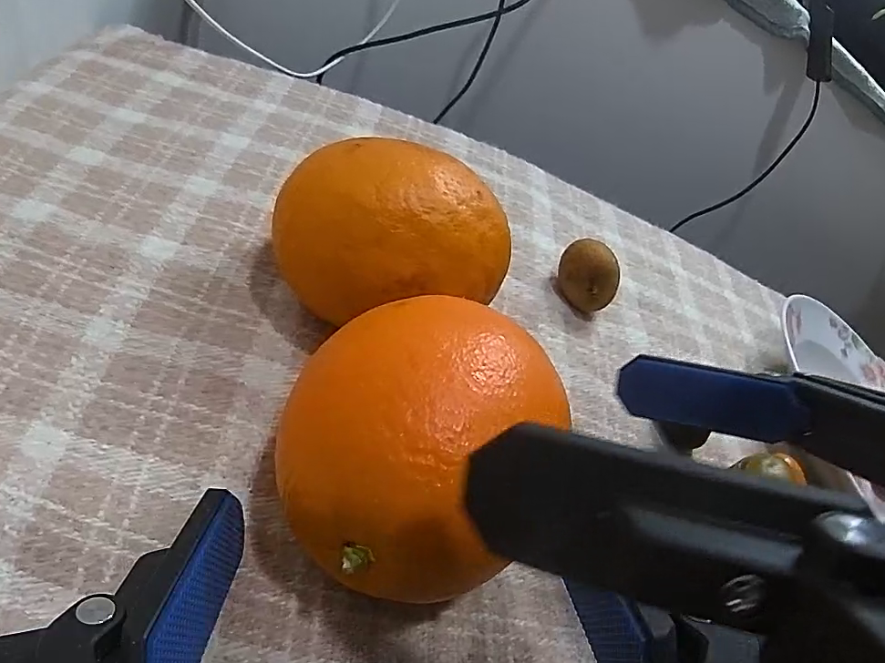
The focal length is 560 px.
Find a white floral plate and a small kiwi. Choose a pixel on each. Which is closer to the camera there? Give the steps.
White floral plate: at (833, 351), depth ≈ 28.2 cm
Small kiwi: at (589, 273), depth ≈ 21.8 cm
Comparison: 21.8 < 28.2
Answer: small kiwi
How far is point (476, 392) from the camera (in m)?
0.101
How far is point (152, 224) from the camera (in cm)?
17.5
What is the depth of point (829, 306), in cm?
53.7
